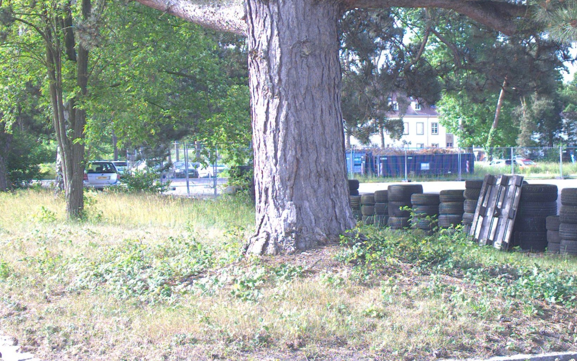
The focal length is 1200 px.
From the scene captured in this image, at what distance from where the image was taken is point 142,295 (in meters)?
10.6

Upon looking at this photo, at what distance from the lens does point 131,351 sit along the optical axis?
8.38 metres

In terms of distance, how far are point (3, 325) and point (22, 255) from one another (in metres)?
5.55

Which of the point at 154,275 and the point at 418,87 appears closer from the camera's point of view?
the point at 154,275

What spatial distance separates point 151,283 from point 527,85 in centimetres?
909

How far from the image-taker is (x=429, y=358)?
8.33 m

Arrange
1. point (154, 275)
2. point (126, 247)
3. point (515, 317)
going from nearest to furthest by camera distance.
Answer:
point (515, 317) → point (154, 275) → point (126, 247)

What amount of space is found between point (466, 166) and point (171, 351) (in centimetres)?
6661

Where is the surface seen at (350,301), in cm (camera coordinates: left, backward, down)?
(-49, -953, 96)

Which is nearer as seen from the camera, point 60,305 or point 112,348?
point 112,348

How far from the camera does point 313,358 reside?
26.8ft

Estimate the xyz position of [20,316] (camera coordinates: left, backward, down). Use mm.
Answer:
(2433, -10918, 1226)

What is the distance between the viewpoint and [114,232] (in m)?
18.9

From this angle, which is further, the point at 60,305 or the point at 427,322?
the point at 60,305

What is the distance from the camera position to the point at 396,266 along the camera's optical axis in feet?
35.7

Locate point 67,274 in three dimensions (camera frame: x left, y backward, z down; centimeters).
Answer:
(244, -1329, 103)

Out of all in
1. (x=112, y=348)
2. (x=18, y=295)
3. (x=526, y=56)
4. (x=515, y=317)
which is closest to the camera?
(x=112, y=348)

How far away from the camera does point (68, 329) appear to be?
9.45 m

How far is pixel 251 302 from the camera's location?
31.4ft

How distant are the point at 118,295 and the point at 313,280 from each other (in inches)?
66.6

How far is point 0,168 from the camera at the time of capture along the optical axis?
40.3 m

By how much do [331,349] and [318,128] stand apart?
3.60 metres

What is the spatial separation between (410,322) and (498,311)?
0.83m
